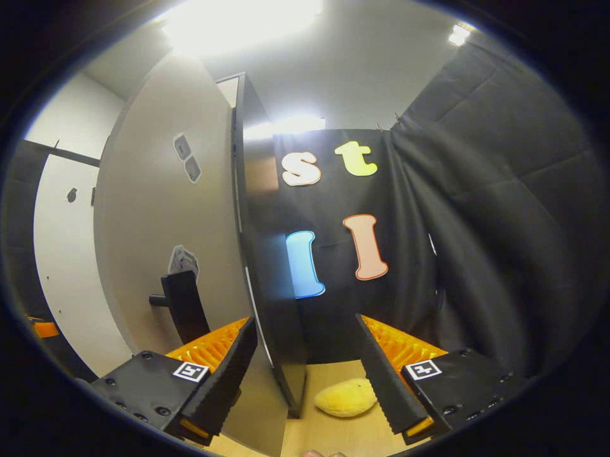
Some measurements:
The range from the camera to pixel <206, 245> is 21.2 cm.
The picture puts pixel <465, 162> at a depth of 50.9 cm.
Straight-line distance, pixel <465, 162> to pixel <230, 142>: 72.1 cm.
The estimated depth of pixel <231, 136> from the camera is 32.3 cm.
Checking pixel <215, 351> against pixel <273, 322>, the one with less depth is pixel <215, 351>.
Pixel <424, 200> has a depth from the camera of 80.5 cm.
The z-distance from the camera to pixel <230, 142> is 32.1 cm.
